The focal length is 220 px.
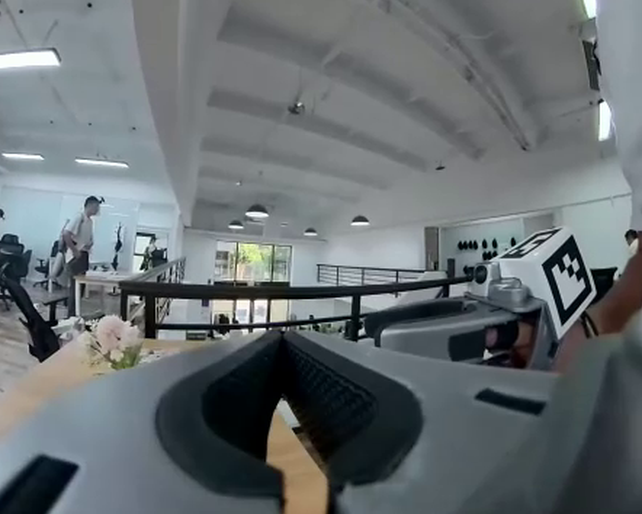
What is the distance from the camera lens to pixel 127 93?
2.054m

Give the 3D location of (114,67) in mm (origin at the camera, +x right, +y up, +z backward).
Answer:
(-2737, 2588, -1473)

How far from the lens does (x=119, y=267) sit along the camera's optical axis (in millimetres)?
3828

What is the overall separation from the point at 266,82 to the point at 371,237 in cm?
539.2

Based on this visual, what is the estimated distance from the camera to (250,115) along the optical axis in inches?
121.03

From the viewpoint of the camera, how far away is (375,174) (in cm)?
617.6

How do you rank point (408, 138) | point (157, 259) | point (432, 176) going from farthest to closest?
point (432, 176) → point (408, 138) → point (157, 259)

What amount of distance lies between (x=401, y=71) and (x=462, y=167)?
3.866 meters

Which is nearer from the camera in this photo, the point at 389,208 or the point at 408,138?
the point at 408,138

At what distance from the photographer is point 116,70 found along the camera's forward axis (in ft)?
5.071

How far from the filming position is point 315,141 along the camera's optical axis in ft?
14.025

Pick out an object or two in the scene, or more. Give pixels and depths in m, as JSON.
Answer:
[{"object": "flowers", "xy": [112, 337], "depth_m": 0.314}]

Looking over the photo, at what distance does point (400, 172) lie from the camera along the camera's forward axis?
5900 mm

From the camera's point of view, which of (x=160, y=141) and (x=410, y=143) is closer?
(x=160, y=141)

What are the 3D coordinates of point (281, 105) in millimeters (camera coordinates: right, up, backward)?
(-588, 2553, -3118)

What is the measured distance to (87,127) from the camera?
2.458 metres

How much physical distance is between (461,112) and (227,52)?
3848mm

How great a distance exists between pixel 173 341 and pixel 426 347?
1.112 metres
